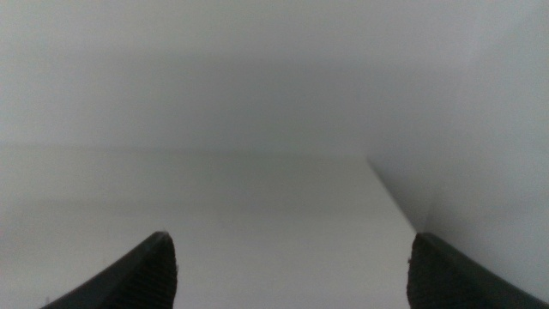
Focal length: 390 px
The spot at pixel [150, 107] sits 24.9 inches from the camera.
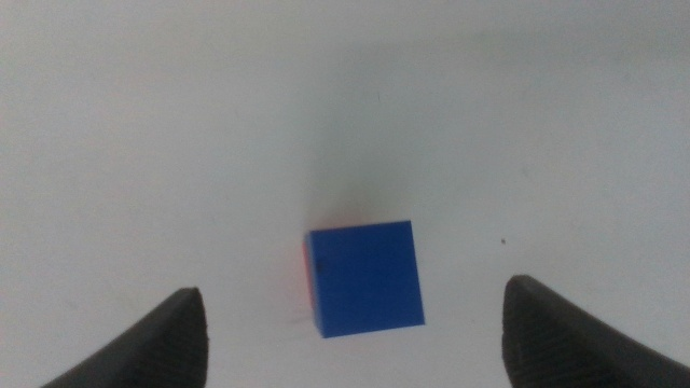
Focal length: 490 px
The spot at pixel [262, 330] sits 13.5 inches from the camera.
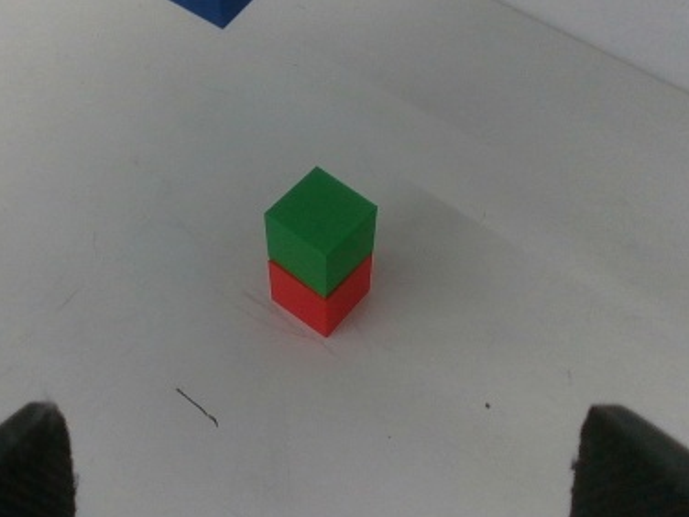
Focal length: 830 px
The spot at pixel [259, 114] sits 25.8 inches from the camera.
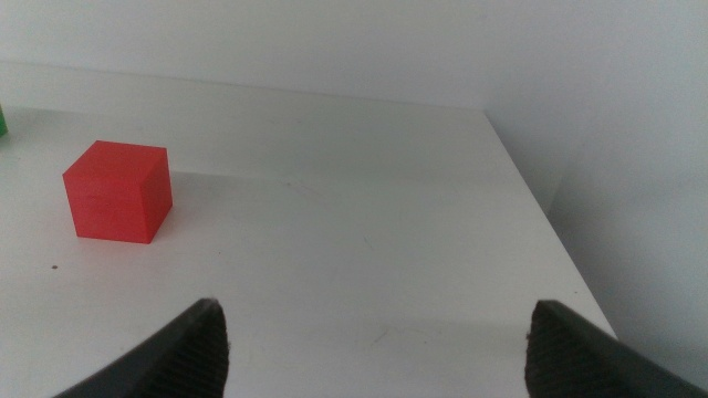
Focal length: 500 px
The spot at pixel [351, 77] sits 24.5 inches from the camera.
